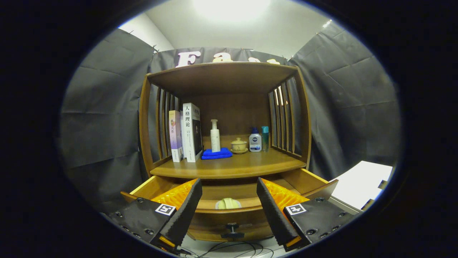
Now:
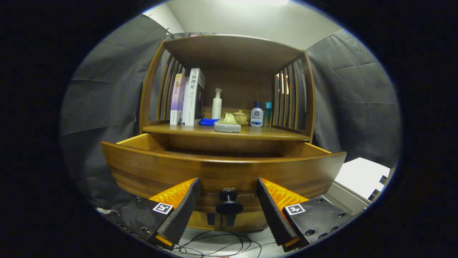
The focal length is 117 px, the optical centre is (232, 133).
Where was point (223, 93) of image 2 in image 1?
[219, 121]
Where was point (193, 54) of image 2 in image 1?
[182, 85]
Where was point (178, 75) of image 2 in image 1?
[171, 112]
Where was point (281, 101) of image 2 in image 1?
[278, 121]
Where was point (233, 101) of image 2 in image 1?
[231, 126]
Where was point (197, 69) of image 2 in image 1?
[189, 104]
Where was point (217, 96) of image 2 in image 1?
[214, 127]
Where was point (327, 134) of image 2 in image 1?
[328, 140]
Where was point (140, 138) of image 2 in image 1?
[150, 182]
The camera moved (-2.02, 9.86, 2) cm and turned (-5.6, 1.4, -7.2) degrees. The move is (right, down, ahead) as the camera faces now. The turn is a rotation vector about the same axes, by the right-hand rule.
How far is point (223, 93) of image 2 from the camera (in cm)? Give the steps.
Same point in image 1: (219, 121)
Lens distortion: too large to triangulate
Estimated depth ≈ 61.9 cm
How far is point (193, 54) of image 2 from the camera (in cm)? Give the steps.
Same point in image 1: (182, 85)
Lens distortion: too large to triangulate
Estimated depth ≈ 39.6 cm
